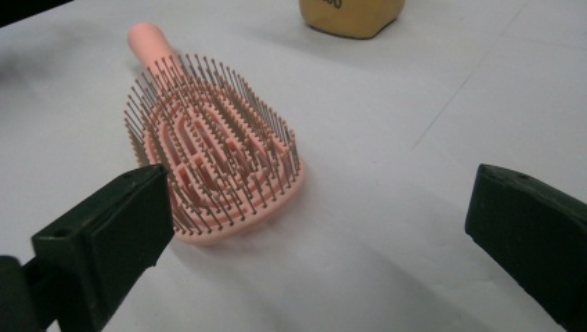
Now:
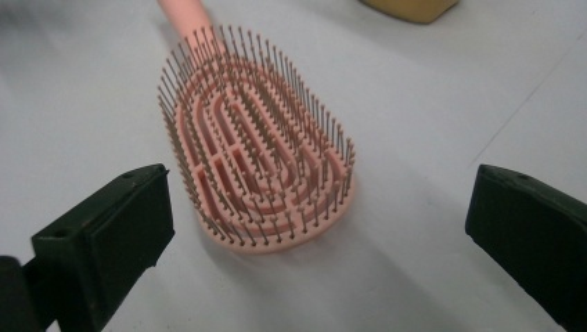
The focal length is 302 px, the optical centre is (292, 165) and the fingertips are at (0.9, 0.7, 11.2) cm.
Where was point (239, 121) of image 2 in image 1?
[200, 134]
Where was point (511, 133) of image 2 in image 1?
[449, 117]
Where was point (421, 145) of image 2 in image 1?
[368, 137]
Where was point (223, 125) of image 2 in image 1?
[186, 139]
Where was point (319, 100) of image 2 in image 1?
[267, 105]
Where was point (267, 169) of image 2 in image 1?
[225, 170]
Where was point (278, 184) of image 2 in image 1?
[233, 180]
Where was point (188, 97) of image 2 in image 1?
[155, 120]
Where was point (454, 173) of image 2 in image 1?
[399, 156]
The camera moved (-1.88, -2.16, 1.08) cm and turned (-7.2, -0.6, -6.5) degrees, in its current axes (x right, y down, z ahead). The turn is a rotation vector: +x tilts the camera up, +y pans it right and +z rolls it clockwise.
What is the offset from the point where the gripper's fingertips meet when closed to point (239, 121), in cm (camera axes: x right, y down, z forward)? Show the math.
Same point in image 1: (200, 134)
Lens distortion: small
Without the rotation = (200, 134) rotated by (7.2, 0.6, 6.5) degrees = (208, 85)
Shift in y = 85 − 121 = -36 px
Pixels from centre = 85 − 165 = -80 px
Depth = (focal length × move down − pixels from centre × move ahead) ÷ shift = (302 × (-2.16) − (-80) × 1.08) ÷ (-36) = (-652.32 − (-86.4)) ÷ (-36) = -565.92 ÷ (-36) = 15.7 cm
Right of the camera = (x − centre x) × depth ÷ focal length = (239 − 292) × 15.7 ÷ 302 = -2.8 cm
Down from the camera = (y − centre y) × depth ÷ focal length = (121 − 165) × 15.7 ÷ 302 = -2.3 cm
Offset = (right, down, depth) − fingertips = (-2.8, -2.3, 15.7) − (0.9, 0.7, 11.2) = (-3.7, -3.0, 4.5) cm
If I closed now, would that point be between the fingertips? no
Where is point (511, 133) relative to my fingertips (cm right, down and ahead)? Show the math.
Same point in image 1: (449, 117)
Lens distortion: small
Without the rotation = (449, 117) rotated by (7.2, 0.6, 6.5) degrees = (464, 96)
Shift in x = 464 − 511 = -47 px
Pixels from centre = 464 − 292 = 172 px
Depth = (focal length × move right − pixels from centre × move ahead) ÷ shift = (302 × (-1.88) − 172 × 1.08) ÷ (-47) = (-567.76 − 185.76) ÷ (-47) = -753.52 ÷ (-47) = 16.0 cm
Right of the camera = (x − centre x) × depth ÷ focal length = (511 − 292) × 16.0 ÷ 302 = 11.6 cm
Down from the camera = (y − centre y) × depth ÷ focal length = (133 − 165) × 16.0 ÷ 302 = -1.7 cm
Offset = (right, down, depth) − fingertips = (11.6, -1.7, 16.0) − (0.9, 0.7, 11.2) = (10.7, -2.4, 4.8) cm
If I closed now, would that point be between the fingertips? no
